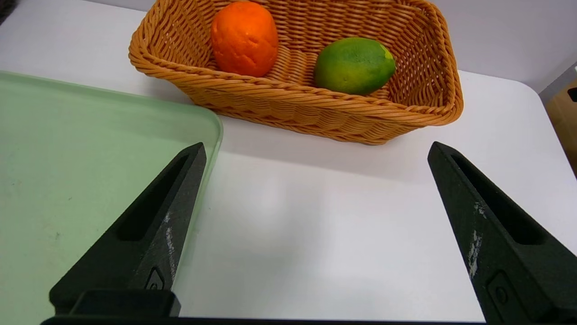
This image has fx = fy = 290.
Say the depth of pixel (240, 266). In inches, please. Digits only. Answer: 9.8
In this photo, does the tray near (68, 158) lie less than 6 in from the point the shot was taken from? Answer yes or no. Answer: no
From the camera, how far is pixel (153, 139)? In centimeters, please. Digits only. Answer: 30.7
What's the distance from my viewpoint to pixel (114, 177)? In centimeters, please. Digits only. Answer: 27.8
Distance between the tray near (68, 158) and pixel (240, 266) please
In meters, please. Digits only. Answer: 0.200
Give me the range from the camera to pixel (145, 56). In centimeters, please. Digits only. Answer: 24.5
